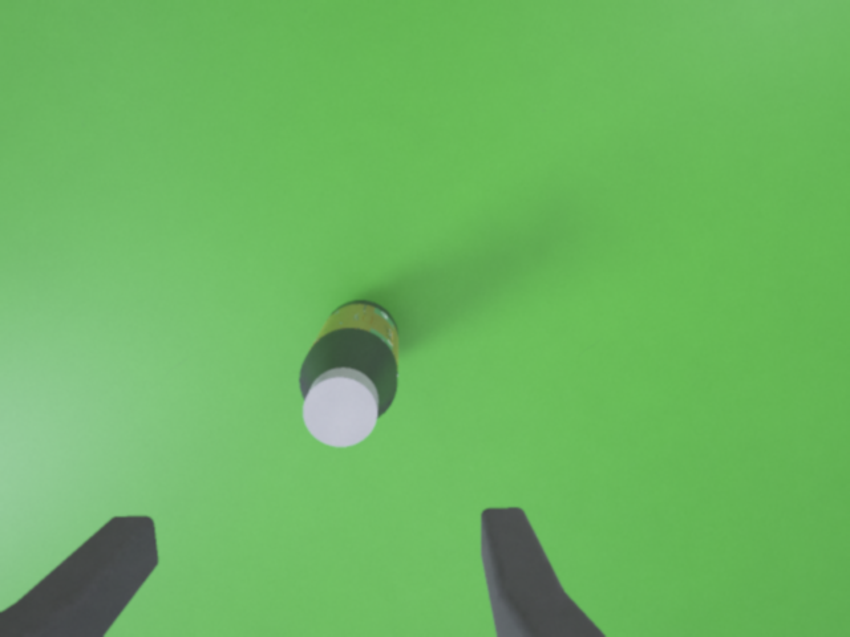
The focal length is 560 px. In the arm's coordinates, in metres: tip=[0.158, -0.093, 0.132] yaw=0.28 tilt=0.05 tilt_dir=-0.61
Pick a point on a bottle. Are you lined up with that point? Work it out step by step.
Bottle: at (349, 373)
Where the gripper would land: (361, 356)
Offset right in the image: about -0.004 m
Offset up in the image: about -0.002 m
Image right, in the arm's axes = (cos(yaw), sin(yaw)) = (cos(0.28), sin(0.28)) = (0.961, 0.276)
Image up, in the arm's axes = (-sin(yaw), cos(yaw)) = (-0.276, 0.961)
Move = offset right * image right + offset up * image up = -0.004 * (0.961, 0.276) + (-0.002) * (-0.276, 0.961) = (-0.003, -0.003) m
Target = tip + move = (0.158, -0.093) + (-0.003, -0.003) = (0.155, -0.096) m
Length of the move = sqrt((-0.003)^2 + (-0.003)^2) = 0.004 m
Lined up (within 0.02 m)? 0.004 < 0.02, so yes
